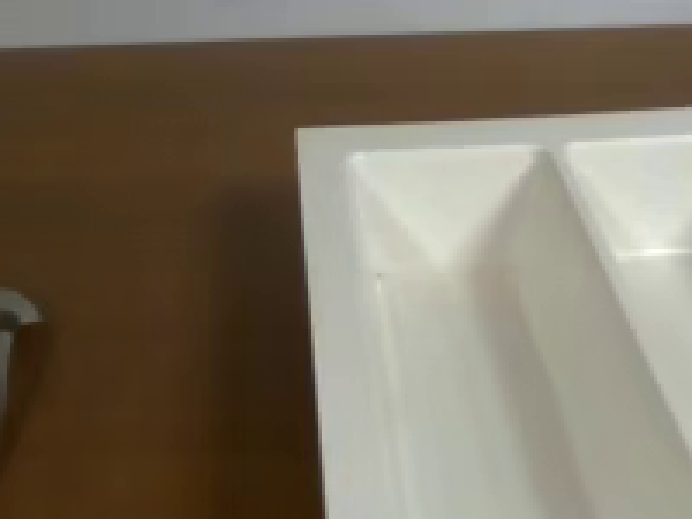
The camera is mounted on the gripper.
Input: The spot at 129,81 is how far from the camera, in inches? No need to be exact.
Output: Somewhere near 23 inches.
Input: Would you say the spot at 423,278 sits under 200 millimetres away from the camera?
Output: No.
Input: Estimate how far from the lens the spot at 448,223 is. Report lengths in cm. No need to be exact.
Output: Approximately 42 centimetres.
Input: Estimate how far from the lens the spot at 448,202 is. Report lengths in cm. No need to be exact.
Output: Depth: 41 centimetres.
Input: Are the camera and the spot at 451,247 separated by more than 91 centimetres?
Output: No.
